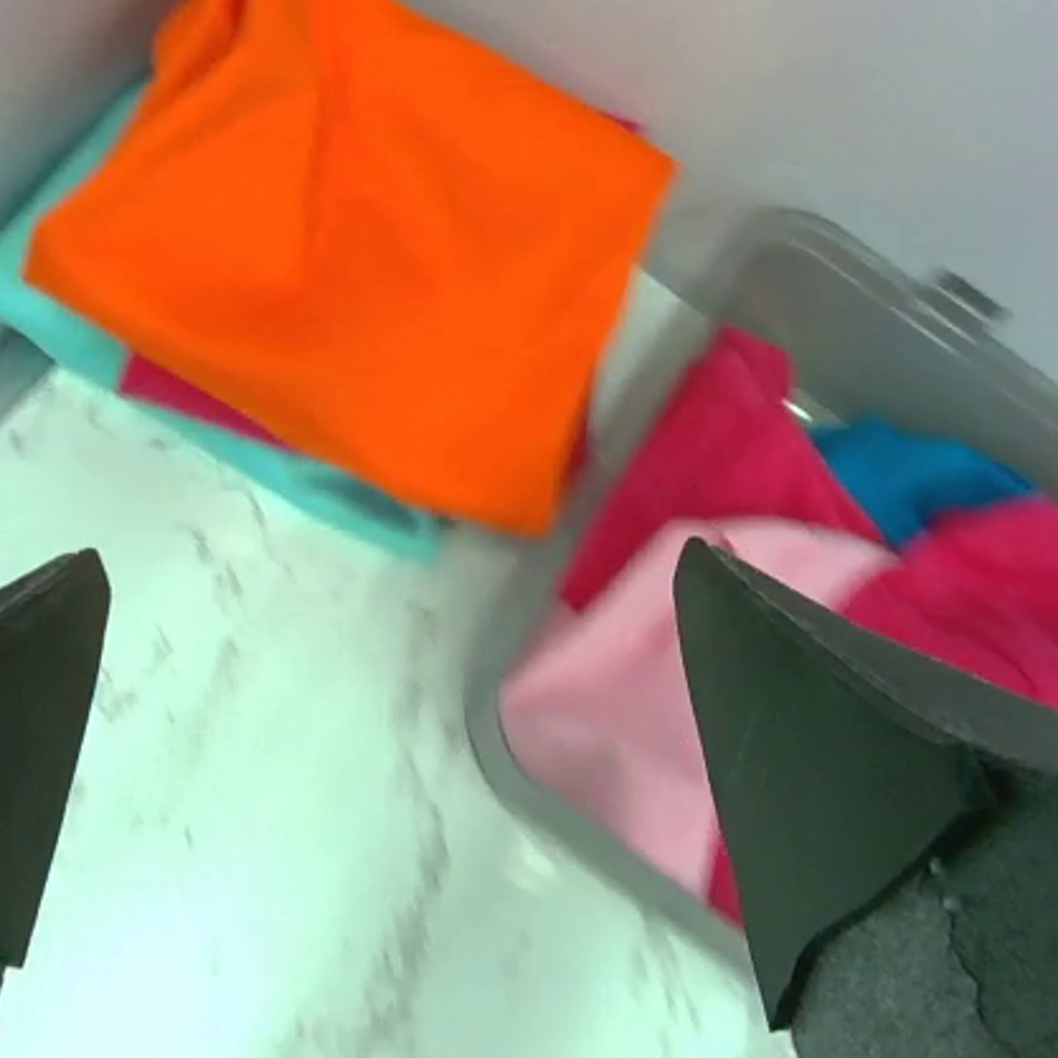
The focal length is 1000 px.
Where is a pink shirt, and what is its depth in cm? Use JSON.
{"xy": [612, 704], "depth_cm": 35.7}
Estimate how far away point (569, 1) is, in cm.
45.0
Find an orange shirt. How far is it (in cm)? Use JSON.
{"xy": [359, 247], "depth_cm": 38.7}
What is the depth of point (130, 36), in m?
0.43
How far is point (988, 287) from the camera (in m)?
0.44
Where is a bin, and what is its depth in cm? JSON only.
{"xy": [790, 260], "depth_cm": 46.3}
